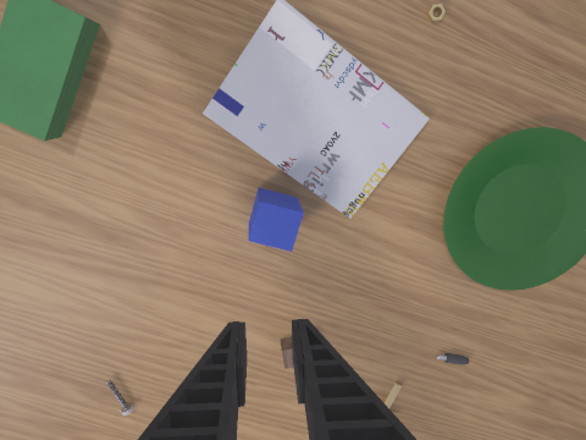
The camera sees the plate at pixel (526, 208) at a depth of forty-five centimetres.
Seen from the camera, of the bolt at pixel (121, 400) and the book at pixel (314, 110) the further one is the bolt.
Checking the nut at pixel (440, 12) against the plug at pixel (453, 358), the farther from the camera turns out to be the plug.
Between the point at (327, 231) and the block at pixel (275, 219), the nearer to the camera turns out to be the block at pixel (275, 219).
